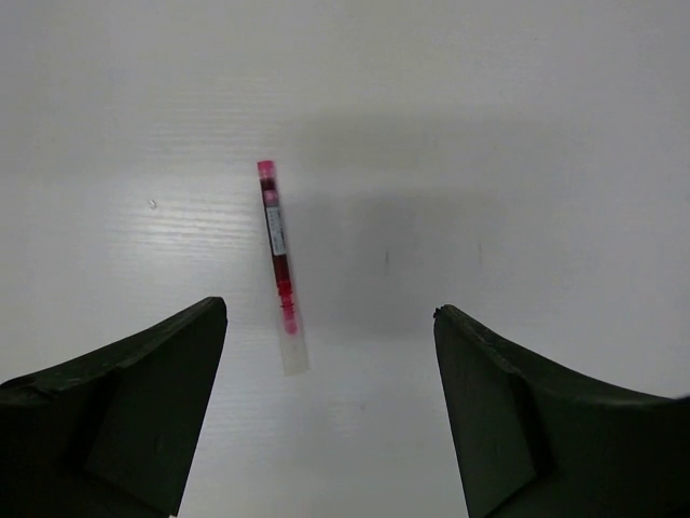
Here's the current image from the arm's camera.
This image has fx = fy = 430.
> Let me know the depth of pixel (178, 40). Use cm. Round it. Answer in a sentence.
The estimated depth of pixel (178, 40) from the camera is 25 cm.
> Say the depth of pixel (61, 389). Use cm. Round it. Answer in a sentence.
The camera sees pixel (61, 389) at a depth of 7 cm.
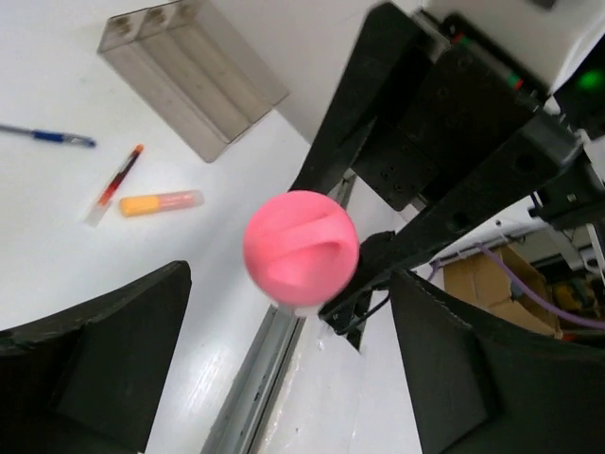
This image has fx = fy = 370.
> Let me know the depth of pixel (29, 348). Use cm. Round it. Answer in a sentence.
The estimated depth of pixel (29, 348) from the camera is 7 cm.
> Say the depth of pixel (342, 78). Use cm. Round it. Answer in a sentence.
The camera sees pixel (342, 78) at a depth of 16 cm.
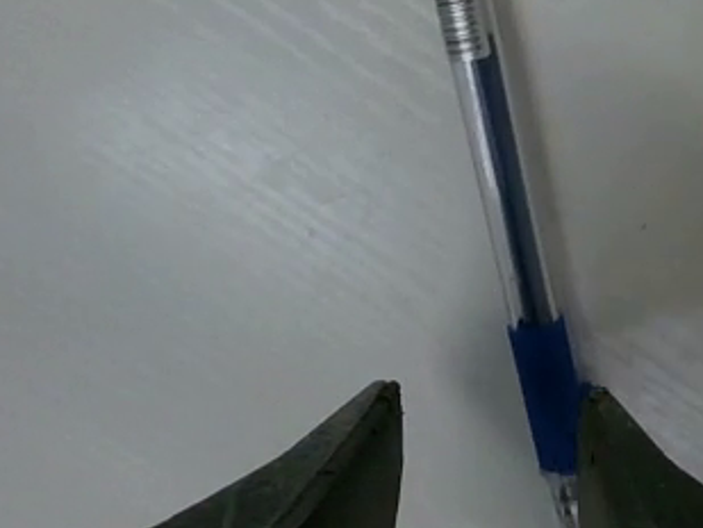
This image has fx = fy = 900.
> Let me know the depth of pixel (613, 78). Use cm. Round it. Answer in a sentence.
The estimated depth of pixel (613, 78) from the camera is 14 cm.
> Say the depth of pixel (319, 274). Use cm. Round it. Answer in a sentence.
The camera sees pixel (319, 274) at a depth of 17 cm.
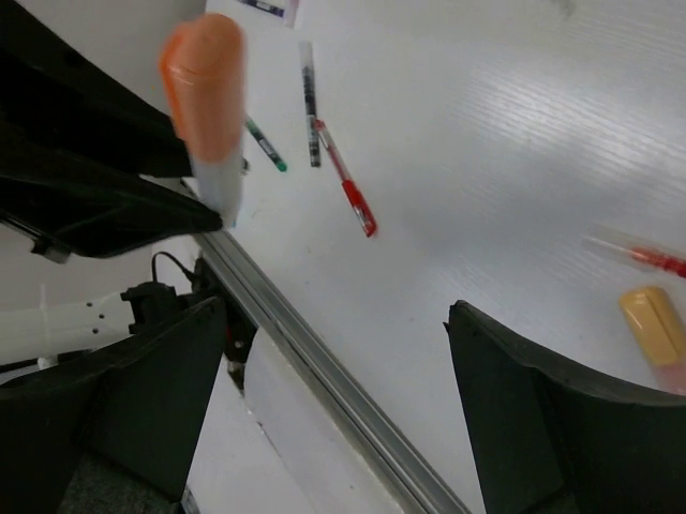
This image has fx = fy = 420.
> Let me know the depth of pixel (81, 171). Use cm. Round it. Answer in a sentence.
The estimated depth of pixel (81, 171) from the camera is 16 cm.
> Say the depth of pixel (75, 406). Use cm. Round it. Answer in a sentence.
The camera sees pixel (75, 406) at a depth of 7 cm.
